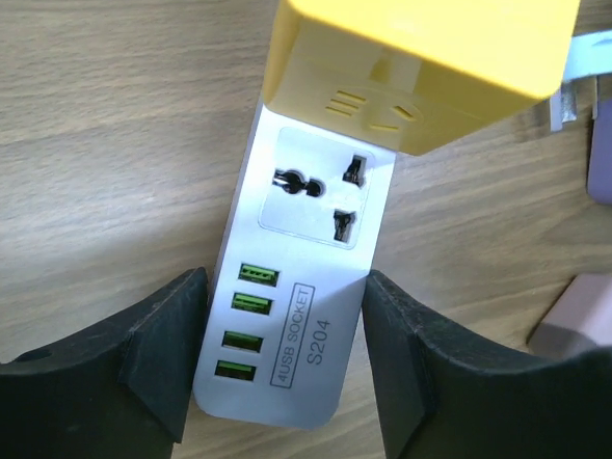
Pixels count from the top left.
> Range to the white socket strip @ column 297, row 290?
around 13.1 centimeters
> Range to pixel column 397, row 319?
around 9.9 centimeters
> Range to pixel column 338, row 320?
around 13.4 centimeters
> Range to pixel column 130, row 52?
around 15.0 centimeters
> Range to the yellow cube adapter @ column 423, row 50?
around 7.4 centimeters
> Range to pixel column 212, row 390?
around 12.7 centimeters
